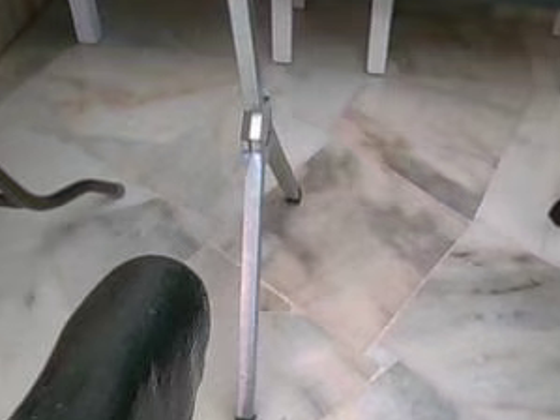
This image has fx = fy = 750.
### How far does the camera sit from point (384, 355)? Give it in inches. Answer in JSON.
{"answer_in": 37.5}

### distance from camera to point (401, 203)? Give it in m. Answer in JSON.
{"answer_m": 1.189}

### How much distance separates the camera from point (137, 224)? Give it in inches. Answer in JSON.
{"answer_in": 44.9}

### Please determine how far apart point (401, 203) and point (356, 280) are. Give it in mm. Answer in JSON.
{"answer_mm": 193}

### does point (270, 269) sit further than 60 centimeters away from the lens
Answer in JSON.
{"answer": true}

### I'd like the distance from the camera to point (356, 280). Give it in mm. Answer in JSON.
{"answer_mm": 1055}

